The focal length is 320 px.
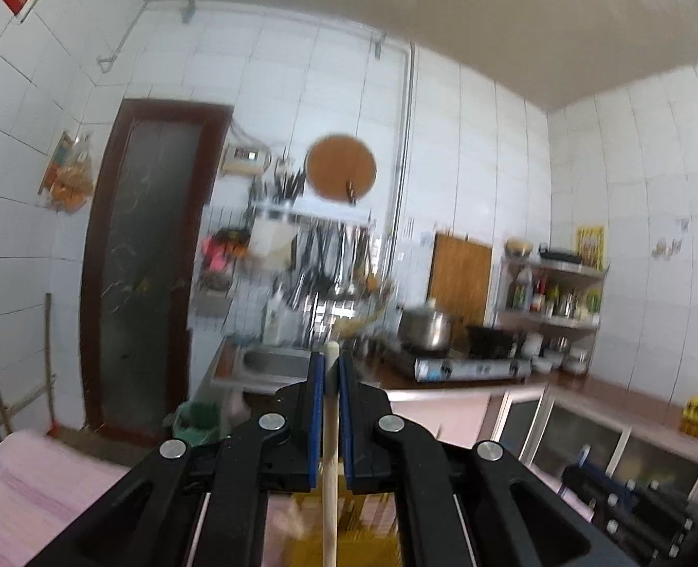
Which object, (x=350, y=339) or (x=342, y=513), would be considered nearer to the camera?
(x=342, y=513)

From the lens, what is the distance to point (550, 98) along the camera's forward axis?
1.81 m

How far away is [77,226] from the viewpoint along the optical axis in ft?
3.84

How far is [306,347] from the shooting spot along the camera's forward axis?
1.46 m

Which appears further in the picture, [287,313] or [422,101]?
[422,101]

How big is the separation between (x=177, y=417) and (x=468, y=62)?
2.70m

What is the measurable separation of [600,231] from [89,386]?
3.27m

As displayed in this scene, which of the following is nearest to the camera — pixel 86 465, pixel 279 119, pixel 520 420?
pixel 86 465

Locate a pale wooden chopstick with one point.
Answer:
(329, 511)

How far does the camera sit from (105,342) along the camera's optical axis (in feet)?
4.17

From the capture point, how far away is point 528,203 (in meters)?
1.98

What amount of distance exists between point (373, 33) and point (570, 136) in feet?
5.46

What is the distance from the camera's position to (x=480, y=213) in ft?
6.02

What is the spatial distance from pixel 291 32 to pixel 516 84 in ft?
5.36

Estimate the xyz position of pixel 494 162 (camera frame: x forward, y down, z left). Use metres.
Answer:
(1.865, -0.805, -0.986)

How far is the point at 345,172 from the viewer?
1.54 metres

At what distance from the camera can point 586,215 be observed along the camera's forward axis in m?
1.75

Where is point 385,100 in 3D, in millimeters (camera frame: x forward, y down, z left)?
(1605, -1050, -221)
